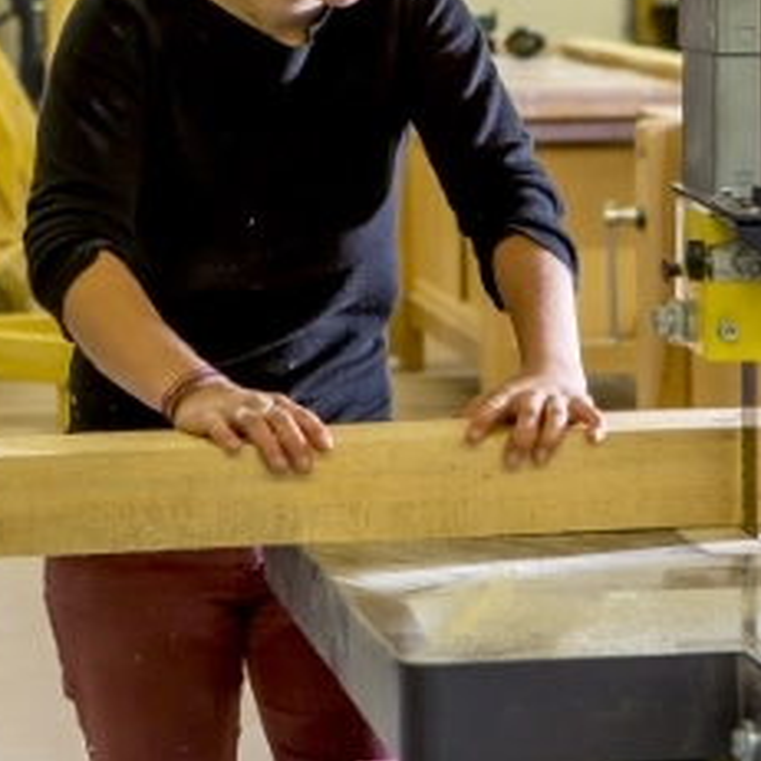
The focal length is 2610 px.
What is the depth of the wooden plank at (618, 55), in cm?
691.0
